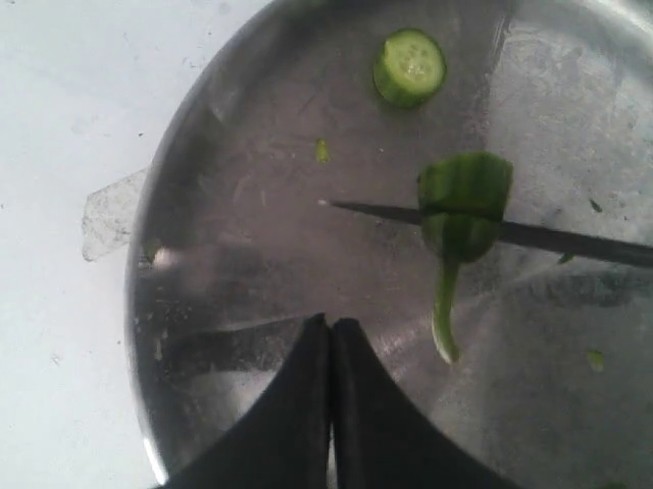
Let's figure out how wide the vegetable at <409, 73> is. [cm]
Approximately 2.5 centimetres

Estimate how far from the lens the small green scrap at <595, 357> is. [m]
Approximately 0.195 metres

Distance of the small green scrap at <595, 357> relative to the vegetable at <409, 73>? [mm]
Approximately 130 millimetres

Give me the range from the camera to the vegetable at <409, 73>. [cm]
Approximately 18.3 centimetres

